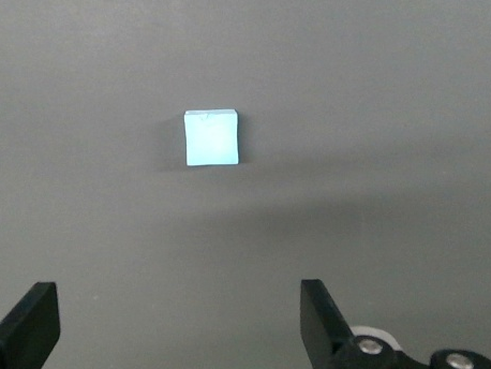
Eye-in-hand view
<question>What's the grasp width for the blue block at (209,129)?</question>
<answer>5.7 centimeters</answer>
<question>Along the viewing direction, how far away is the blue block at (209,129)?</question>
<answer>48.3 centimeters</answer>
